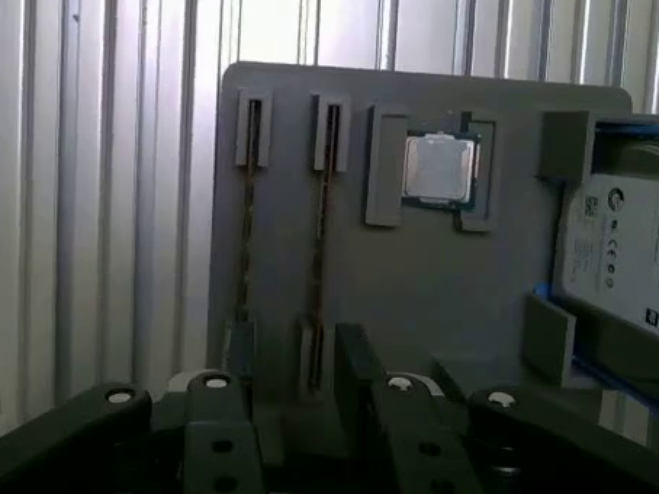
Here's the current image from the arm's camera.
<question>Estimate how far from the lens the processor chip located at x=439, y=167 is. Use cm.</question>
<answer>Around 27.5 cm.</answer>
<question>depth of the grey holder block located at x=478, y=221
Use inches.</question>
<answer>Around 10.9 in.</answer>
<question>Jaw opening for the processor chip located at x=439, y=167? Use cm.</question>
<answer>Around 3.2 cm.</answer>
